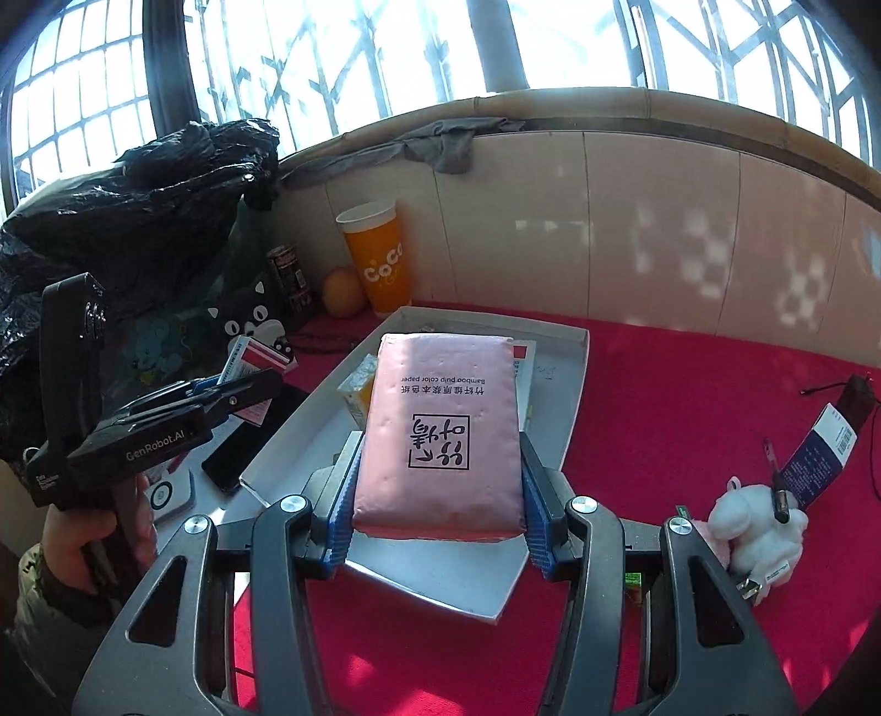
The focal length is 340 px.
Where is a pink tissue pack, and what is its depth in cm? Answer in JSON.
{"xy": [439, 473], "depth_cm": 9.4}
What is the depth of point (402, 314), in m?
0.458
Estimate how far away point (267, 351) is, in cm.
19.7
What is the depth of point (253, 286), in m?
0.460
